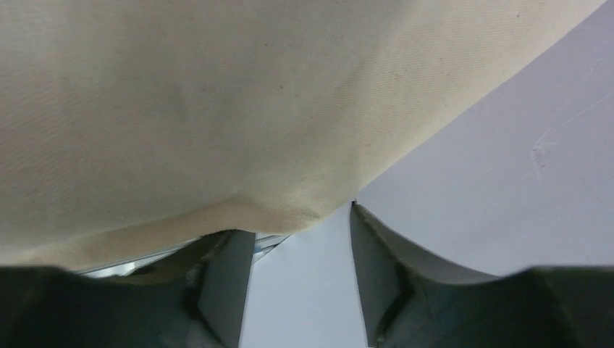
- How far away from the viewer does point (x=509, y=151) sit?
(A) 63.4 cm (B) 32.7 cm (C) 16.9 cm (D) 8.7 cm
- C
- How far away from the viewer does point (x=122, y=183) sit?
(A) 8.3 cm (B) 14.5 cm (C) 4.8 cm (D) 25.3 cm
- A
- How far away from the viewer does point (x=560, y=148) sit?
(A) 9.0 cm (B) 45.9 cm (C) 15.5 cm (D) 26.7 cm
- C
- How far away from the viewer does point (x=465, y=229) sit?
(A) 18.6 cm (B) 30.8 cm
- A
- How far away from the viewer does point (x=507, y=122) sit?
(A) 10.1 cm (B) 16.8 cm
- B
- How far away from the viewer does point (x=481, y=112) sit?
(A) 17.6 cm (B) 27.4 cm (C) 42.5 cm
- A
